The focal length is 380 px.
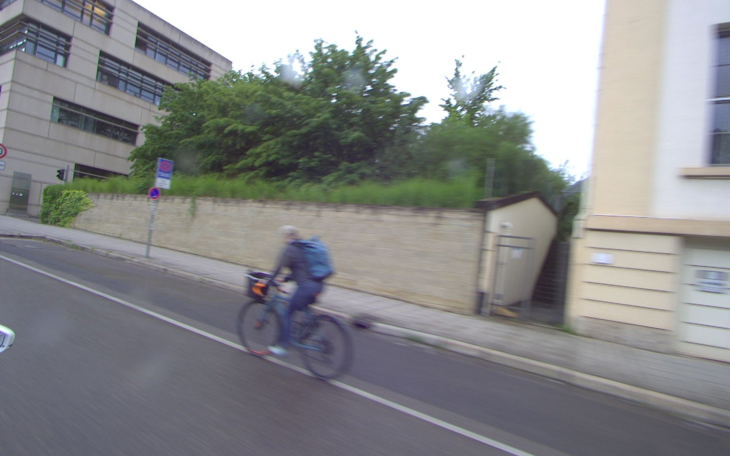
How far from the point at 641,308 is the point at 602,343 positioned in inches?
45.0

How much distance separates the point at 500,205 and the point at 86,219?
20.4 metres

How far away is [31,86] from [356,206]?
2812 cm

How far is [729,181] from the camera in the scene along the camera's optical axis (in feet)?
25.2

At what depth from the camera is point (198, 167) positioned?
20.5 metres

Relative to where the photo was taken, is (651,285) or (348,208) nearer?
(651,285)

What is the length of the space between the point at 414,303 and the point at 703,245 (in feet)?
21.2

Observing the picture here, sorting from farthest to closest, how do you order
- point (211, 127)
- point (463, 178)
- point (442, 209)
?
point (211, 127) → point (463, 178) → point (442, 209)

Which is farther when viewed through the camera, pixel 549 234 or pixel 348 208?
pixel 549 234

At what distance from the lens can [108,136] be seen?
111 feet

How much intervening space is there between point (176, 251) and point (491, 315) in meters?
12.5

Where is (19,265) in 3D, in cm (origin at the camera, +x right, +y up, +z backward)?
(-789, -58, -852)

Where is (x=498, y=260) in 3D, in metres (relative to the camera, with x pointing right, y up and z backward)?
(3.87, -0.64, -10.99)

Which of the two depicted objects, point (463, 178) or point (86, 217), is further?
point (86, 217)

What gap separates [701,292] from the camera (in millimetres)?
7935

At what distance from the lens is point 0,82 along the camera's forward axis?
84.5 ft

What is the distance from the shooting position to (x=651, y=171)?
27.2 feet

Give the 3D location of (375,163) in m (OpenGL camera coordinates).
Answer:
(0.36, 2.89, -14.99)

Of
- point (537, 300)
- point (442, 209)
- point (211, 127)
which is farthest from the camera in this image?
point (211, 127)

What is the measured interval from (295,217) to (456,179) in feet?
17.6

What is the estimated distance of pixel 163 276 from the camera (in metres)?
10.4

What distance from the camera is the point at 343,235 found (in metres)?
11.5

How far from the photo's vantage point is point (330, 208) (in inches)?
468
